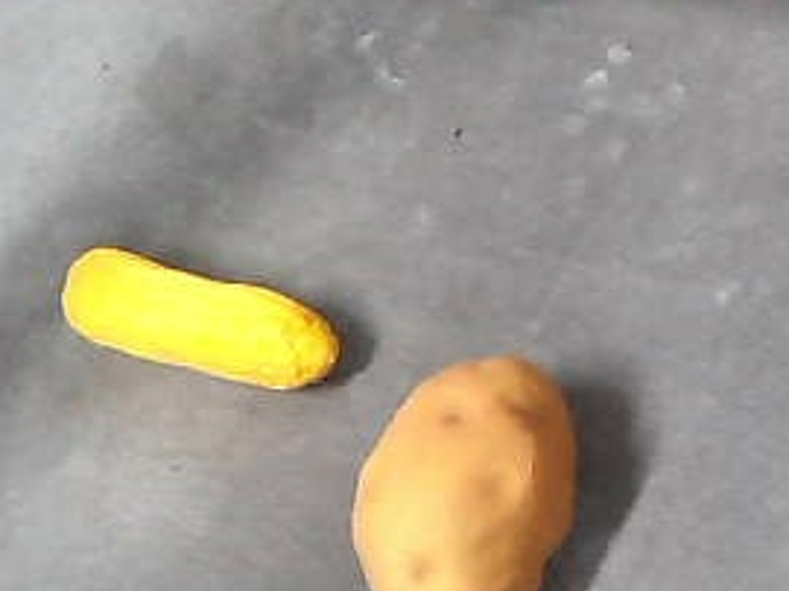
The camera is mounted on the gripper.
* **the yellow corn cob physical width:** 35 millimeters
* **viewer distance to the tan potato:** 384 millimeters
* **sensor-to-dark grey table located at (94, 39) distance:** 653 millimeters
